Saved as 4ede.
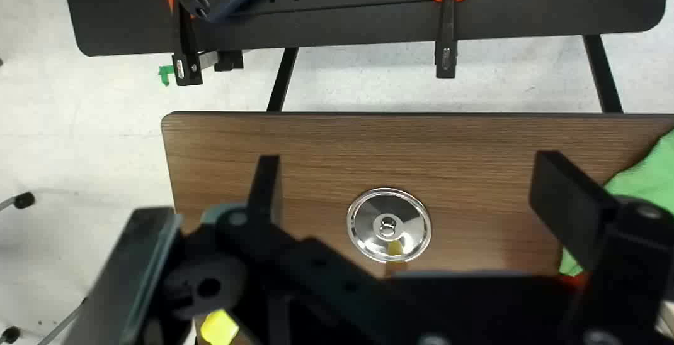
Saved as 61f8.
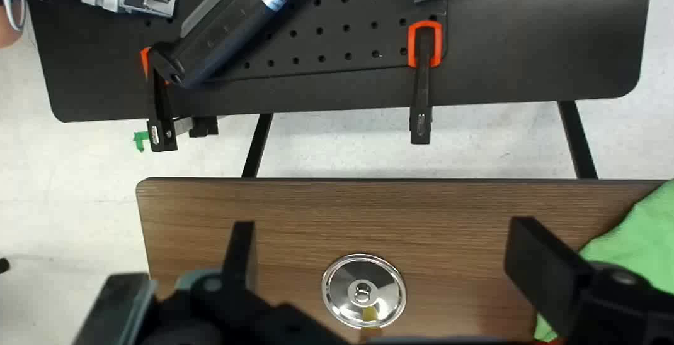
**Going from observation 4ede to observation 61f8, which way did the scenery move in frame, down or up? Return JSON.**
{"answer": "down"}

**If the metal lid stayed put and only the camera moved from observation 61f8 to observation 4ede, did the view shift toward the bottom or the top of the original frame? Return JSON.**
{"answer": "the bottom"}

